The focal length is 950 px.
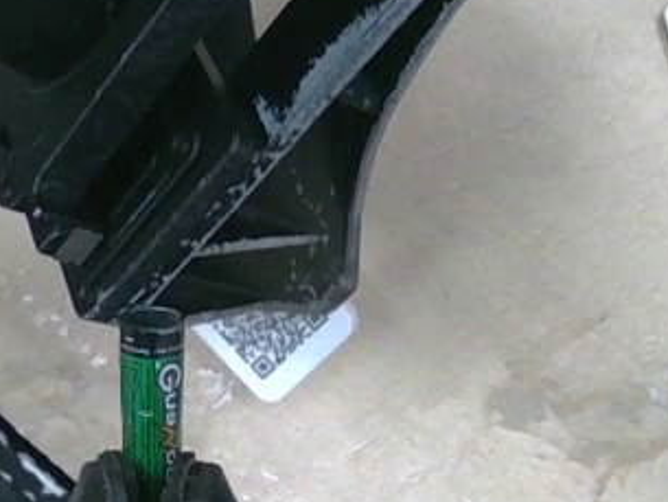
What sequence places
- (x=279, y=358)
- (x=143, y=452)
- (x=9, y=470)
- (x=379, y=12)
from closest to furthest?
(x=143, y=452) < (x=379, y=12) < (x=279, y=358) < (x=9, y=470)

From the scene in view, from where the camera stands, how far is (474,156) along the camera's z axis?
0.908 feet

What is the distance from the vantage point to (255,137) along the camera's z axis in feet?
0.528

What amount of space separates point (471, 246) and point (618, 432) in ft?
0.212

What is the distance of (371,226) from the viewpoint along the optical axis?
0.916ft

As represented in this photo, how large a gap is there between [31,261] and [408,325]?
0.117 meters

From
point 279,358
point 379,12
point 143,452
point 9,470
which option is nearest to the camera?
point 143,452

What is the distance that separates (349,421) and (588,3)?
0.435 ft

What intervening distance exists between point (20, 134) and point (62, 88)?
14 mm

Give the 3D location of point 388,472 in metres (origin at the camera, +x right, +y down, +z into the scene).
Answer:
(0.015, 0.064, 0.280)

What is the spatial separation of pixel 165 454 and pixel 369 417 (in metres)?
0.157

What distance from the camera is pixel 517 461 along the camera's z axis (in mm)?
277

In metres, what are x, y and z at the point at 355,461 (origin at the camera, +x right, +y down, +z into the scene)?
(0.005, 0.062, 0.281)

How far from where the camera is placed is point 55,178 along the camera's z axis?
0.539 feet

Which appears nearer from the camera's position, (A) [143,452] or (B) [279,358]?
(A) [143,452]

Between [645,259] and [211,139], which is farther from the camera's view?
[645,259]

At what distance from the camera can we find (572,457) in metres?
0.276

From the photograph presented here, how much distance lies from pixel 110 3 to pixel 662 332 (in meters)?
0.183

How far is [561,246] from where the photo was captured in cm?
27.5

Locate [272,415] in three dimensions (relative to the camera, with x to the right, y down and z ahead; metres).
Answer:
(-0.019, 0.049, 0.283)

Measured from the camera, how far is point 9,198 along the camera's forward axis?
0.171m

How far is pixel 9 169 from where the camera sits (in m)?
0.175

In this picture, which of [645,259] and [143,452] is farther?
[645,259]
